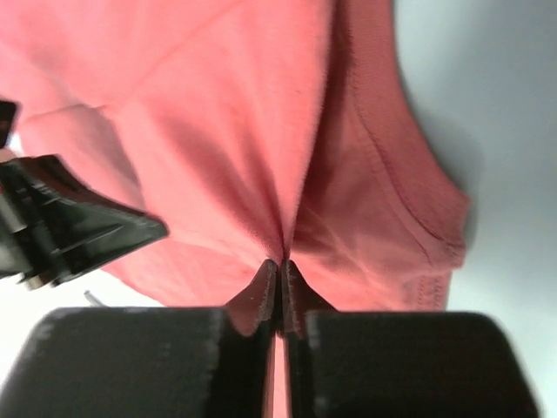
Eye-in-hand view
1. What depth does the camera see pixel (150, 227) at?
From where the picture was taken, pixel (150, 227) is about 0.264 m away.
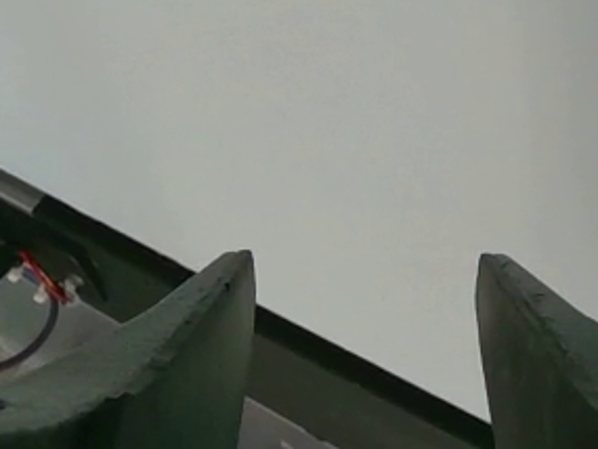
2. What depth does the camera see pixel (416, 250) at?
From where the picture was taken, pixel (416, 250) is about 0.316 m away.
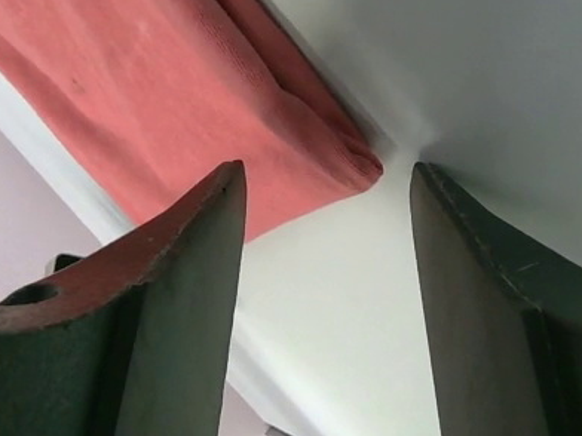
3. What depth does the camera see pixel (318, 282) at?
From where the picture was taken, pixel (318, 282) is about 0.223 m away.
